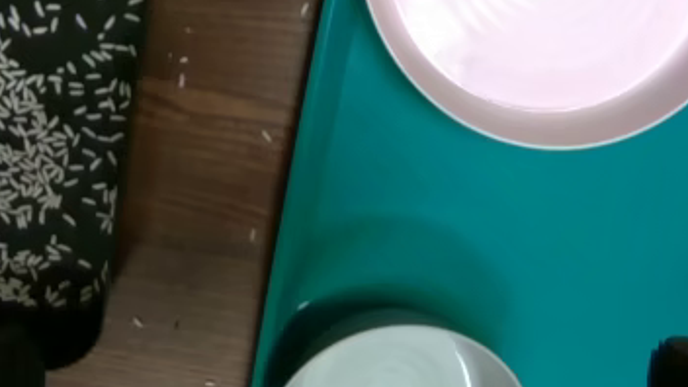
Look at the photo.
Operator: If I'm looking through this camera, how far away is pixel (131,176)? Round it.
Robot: 12 in
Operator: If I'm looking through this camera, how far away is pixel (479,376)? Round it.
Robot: 13 in
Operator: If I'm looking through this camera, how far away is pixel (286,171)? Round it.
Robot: 12 in
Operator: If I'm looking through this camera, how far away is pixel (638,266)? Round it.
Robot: 13 in
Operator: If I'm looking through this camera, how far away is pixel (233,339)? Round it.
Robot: 13 in
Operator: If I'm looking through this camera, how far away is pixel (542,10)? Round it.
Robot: 11 in
